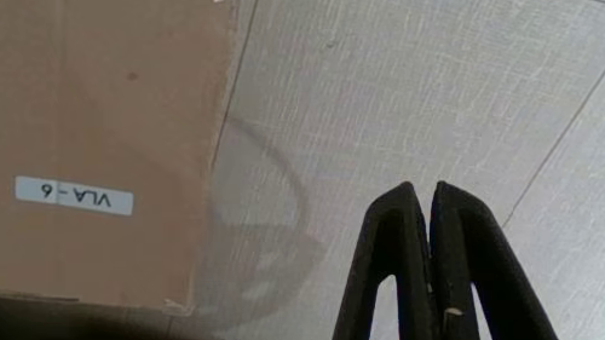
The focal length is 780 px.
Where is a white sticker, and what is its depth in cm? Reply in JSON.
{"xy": [49, 191], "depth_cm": 27.8}
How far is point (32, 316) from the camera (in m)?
0.560
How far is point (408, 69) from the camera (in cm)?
44.1
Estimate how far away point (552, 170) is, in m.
0.511
